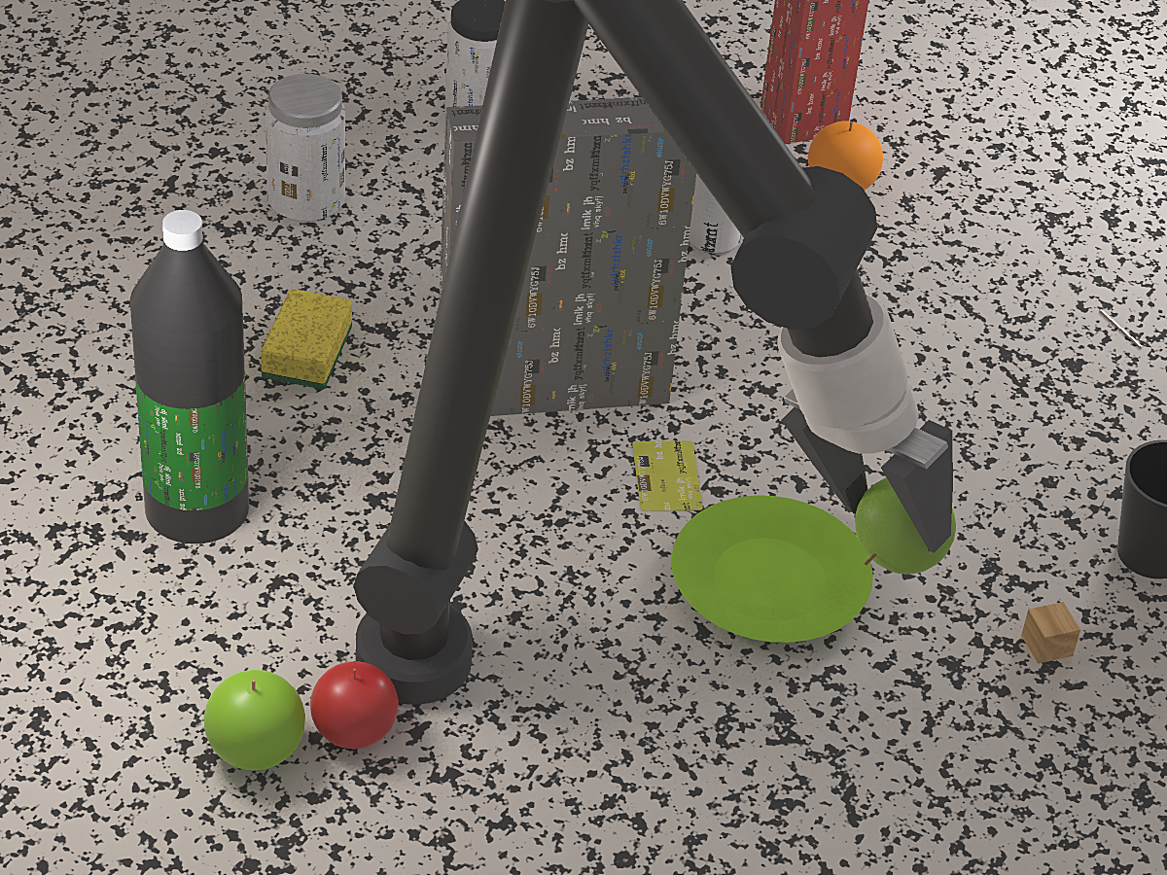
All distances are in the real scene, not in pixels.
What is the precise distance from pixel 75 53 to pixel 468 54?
0.426 metres

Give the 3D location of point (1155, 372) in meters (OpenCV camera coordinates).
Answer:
(0.531, -0.060, 2.455)

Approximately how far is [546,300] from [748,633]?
1.119 ft

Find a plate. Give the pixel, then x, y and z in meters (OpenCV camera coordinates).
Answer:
(771,569), at (0.159, 0.111, 2.235)

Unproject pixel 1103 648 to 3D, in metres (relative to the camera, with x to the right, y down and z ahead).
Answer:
(0.432, 0.176, 2.199)

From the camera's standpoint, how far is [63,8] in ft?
9.058

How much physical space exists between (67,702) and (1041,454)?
2.897 feet

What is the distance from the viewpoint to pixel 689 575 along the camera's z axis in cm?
221.0

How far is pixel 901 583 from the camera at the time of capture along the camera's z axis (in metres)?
2.238

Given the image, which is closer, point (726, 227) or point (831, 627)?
point (831, 627)

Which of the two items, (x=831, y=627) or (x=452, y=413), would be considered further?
(x=831, y=627)

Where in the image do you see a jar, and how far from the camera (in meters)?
(305, 147), 2.466 meters

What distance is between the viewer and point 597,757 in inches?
81.89

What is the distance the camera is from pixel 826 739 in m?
2.109

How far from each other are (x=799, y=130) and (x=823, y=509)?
52.3 cm

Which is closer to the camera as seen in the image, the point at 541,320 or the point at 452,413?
the point at 452,413

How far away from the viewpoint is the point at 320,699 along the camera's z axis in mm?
2039

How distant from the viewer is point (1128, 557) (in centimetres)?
226.0

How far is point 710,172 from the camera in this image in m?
1.633
